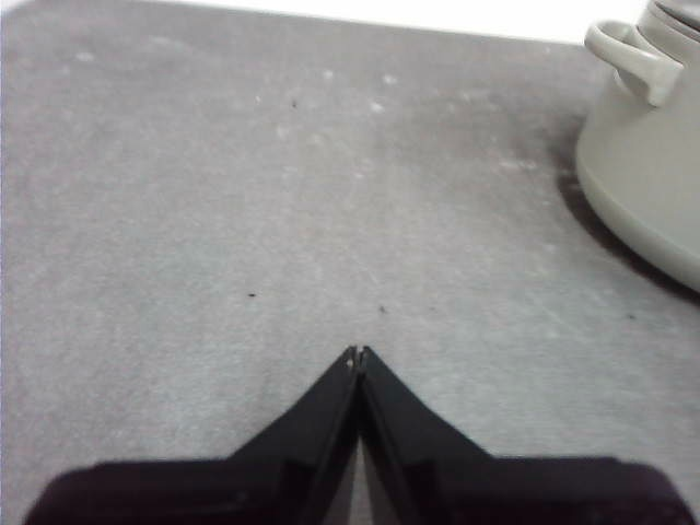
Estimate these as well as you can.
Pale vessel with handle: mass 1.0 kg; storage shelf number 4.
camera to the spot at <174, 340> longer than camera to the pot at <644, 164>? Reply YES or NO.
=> NO
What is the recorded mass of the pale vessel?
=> The recorded mass of the pale vessel is 1.0 kg.
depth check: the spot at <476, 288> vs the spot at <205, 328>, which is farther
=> the spot at <476, 288>
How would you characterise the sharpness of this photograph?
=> The photograph is rather soft and grainy, with little fine detail.
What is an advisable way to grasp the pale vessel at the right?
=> Grip it by its side handle.
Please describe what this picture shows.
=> A dark gripper points over a speckled grey surface, with a pale, rounded vessel with a handle partly visible at the right.
